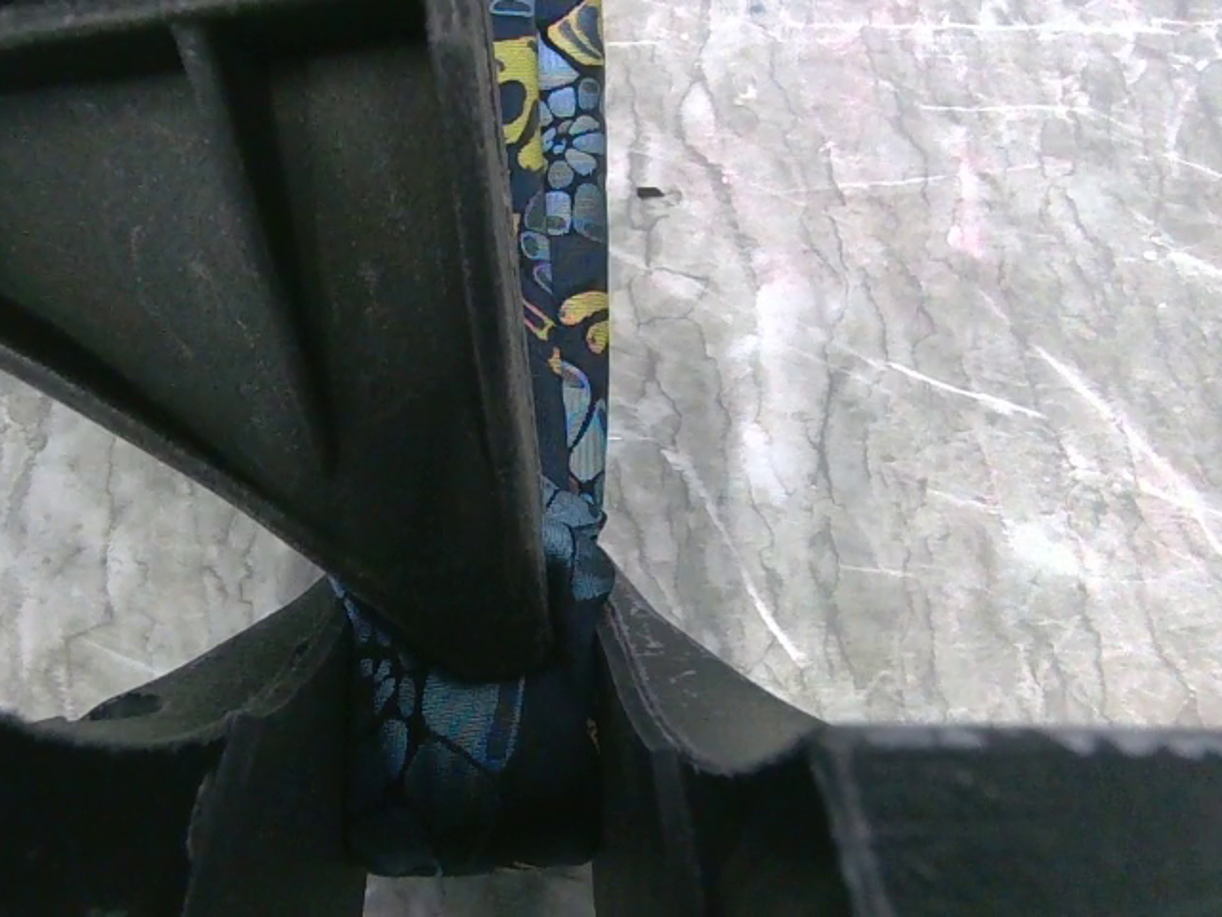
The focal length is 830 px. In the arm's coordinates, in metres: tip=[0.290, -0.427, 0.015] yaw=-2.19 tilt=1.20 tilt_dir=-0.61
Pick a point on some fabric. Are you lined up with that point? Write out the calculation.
Fabric: at (472, 753)
Going straight down, the gripper lands at: (489, 560)
Gap right in the image ≈ 0.001 m
Gap up in the image ≈ -0.032 m
Image right, in the arm's axes = (cos(yaw), sin(yaw)) = (cos(-2.19), sin(-2.19)) = (-0.580, -0.814)
Image up, in the arm's axes = (-sin(yaw), cos(yaw)) = (0.814, -0.580)
Move = gap right × image right + gap up × image up = 0.001 × (-0.580, -0.814) + (-0.032) × (0.814, -0.580) = (-0.027, 0.018) m
Target = tip + move = (0.290, -0.427) + (-0.027, 0.018) = (0.263, -0.409) m
Distance to move = √((-0.027)² + 0.018²) = 0.032 m
Lined up (within 0.02 m)? 0.032 ≥ 0.02, so no
